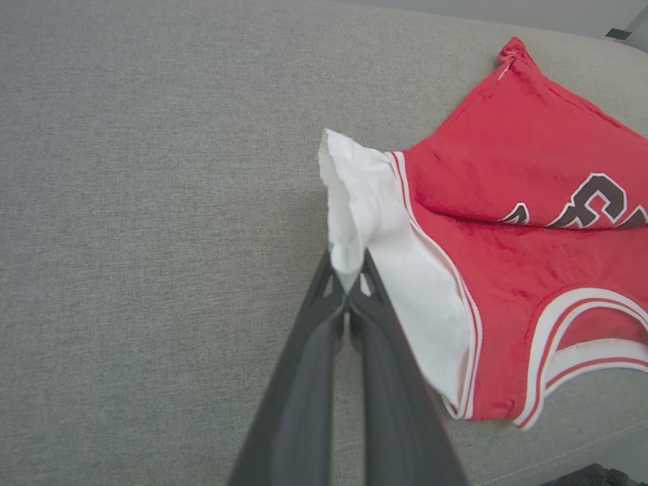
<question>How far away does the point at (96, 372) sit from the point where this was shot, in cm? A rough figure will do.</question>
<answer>about 18 centimeters</answer>
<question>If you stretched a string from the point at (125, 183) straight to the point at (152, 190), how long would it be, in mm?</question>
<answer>about 18 millimeters</answer>
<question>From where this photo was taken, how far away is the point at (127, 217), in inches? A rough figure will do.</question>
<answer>about 8 inches</answer>
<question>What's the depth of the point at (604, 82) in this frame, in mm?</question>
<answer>about 396 millimeters</answer>
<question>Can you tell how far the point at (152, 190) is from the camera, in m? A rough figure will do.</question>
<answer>about 0.22 meters</answer>
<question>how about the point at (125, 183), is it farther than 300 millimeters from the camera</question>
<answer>no</answer>
